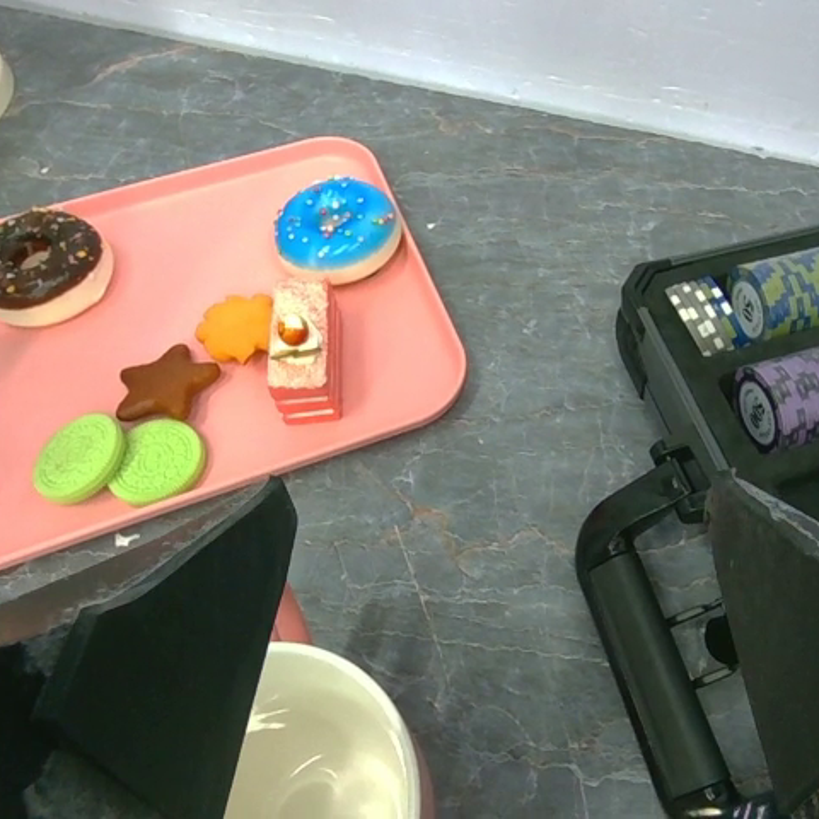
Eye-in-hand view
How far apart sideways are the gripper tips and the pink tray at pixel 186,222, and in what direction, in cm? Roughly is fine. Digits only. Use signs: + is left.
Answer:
19
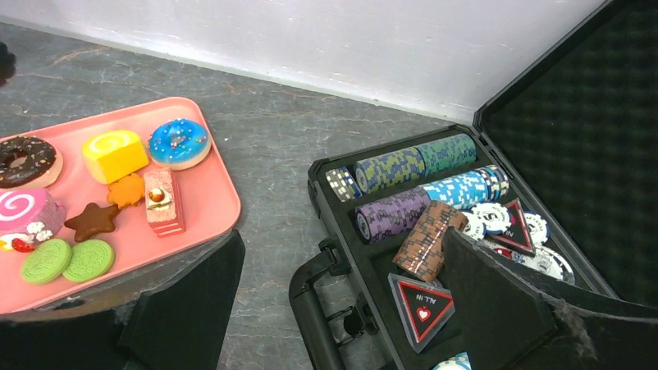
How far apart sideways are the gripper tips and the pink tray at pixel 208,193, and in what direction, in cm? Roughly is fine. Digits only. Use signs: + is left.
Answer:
15
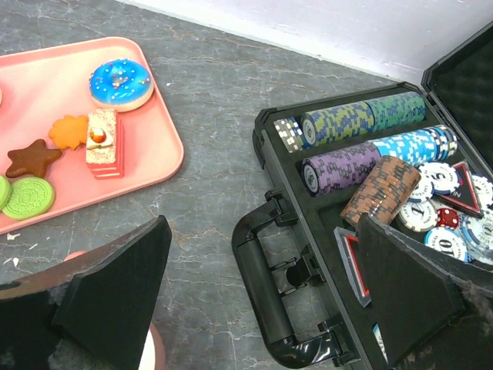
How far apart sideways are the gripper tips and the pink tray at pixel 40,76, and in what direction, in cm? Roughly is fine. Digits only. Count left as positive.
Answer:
26
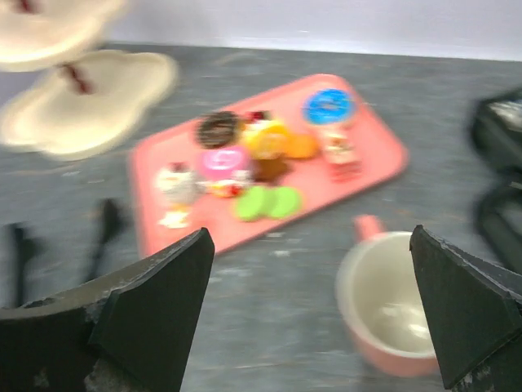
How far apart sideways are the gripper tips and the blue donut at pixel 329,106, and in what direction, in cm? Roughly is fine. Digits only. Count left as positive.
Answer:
-2
